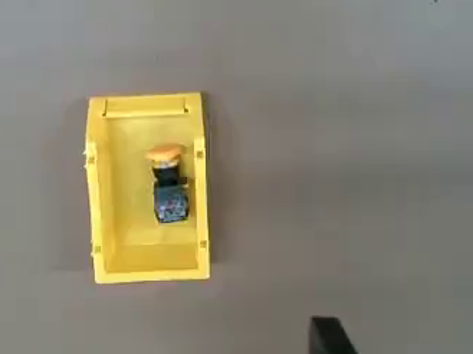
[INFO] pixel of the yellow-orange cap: (164, 153)
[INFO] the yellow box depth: 0.547 m
